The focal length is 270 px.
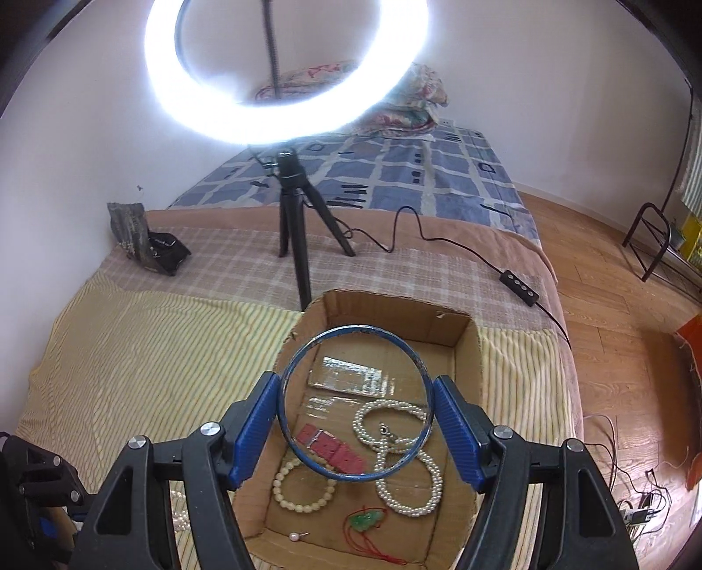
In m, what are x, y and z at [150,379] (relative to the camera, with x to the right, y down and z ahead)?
(-0.277, 0.100, 0.281)

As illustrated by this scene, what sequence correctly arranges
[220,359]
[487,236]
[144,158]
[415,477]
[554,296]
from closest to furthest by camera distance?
[415,477], [220,359], [554,296], [487,236], [144,158]

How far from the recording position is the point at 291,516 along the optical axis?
0.19m

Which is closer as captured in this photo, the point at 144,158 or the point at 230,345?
the point at 230,345

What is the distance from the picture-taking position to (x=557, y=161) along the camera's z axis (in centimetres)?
105.0

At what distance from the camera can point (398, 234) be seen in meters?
0.45

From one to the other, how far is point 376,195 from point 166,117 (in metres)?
0.69

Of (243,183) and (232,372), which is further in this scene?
(243,183)

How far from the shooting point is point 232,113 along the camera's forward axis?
0.19m

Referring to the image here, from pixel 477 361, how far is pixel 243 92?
1210 millimetres

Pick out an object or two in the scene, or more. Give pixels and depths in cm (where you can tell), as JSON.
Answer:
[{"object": "thin blue bangle", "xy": [290, 368]}, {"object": "yellow striped cloth", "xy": [154, 351], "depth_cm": 30.9}, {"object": "lit ring light", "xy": [285, 88]}, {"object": "plaid blanket", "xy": [241, 263], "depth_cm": 41.7}, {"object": "open cardboard box", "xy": [465, 351], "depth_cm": 25.9}, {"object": "bed", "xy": [439, 184], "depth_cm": 61.5}]

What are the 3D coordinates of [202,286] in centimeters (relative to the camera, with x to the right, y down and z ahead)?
(-24.3, -3.1, 38.6)

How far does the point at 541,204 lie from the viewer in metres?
1.21

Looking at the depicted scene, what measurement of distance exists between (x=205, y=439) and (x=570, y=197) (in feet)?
6.27

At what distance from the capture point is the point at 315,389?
273 mm

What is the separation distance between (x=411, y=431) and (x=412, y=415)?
0.058 feet

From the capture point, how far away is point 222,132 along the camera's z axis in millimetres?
208

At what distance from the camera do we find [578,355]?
2.045 feet
